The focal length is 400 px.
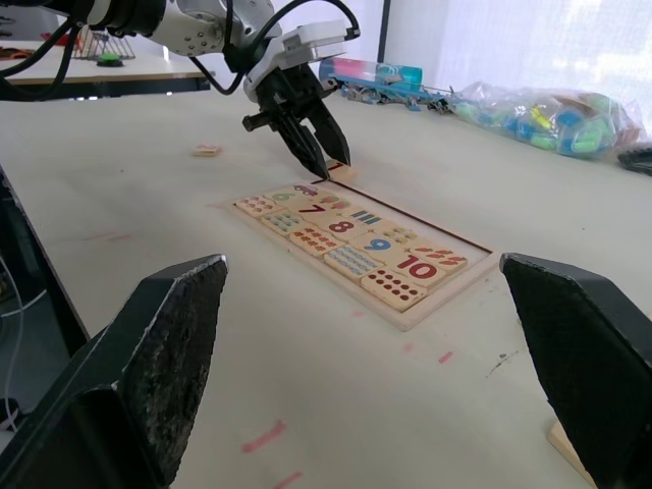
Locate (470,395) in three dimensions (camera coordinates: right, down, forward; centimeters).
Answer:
(6.8, 7.3, 18.8)

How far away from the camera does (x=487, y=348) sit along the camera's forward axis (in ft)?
0.711

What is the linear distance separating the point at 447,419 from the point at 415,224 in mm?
189

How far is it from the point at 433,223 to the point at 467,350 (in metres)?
0.150

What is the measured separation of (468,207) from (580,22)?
0.625 meters

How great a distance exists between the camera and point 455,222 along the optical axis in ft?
1.143

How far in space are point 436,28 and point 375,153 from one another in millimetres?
638

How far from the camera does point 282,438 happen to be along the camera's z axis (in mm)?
163

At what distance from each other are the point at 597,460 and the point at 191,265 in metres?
0.085

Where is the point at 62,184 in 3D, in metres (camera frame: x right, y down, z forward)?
(-0.248, -0.054, 0.368)

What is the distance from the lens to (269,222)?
1.051 ft

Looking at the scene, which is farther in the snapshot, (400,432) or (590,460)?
(400,432)

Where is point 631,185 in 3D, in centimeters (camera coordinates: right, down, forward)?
(36.5, -6.8, 46.9)

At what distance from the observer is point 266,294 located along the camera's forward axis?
24.6 cm

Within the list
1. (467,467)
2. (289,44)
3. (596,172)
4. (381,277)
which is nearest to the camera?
(467,467)

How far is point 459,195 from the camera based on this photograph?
40.2 centimetres

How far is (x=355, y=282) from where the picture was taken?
0.259 metres

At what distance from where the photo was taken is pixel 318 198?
364 millimetres

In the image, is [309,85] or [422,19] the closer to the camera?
[309,85]

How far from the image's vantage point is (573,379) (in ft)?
0.239

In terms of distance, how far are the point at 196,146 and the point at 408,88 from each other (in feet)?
1.749

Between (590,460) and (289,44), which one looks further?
(289,44)

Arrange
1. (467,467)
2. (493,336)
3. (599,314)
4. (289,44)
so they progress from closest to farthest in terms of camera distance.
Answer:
(599,314) → (467,467) → (493,336) → (289,44)
